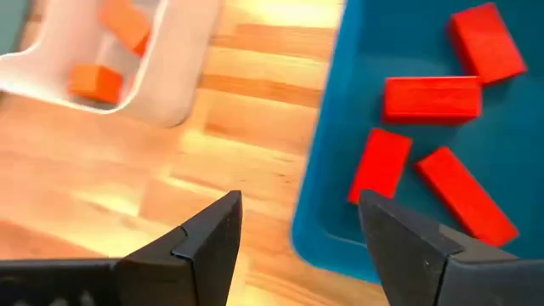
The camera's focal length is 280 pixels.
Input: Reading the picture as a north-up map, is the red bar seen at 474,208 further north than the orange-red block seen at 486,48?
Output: no
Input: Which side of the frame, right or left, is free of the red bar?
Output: left
